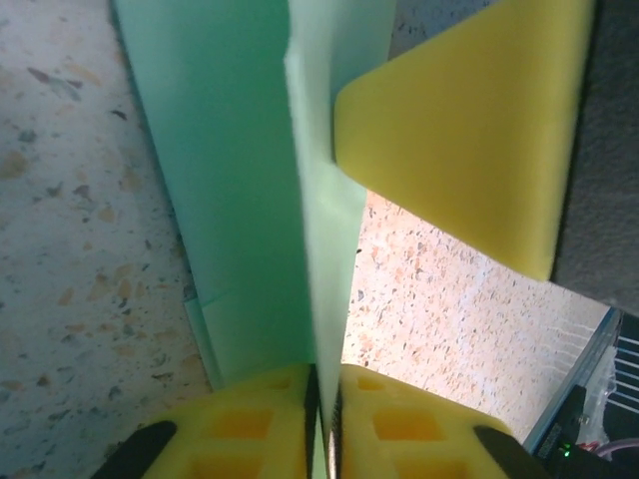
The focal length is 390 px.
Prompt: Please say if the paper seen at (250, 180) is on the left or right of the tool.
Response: Left, no doubt.

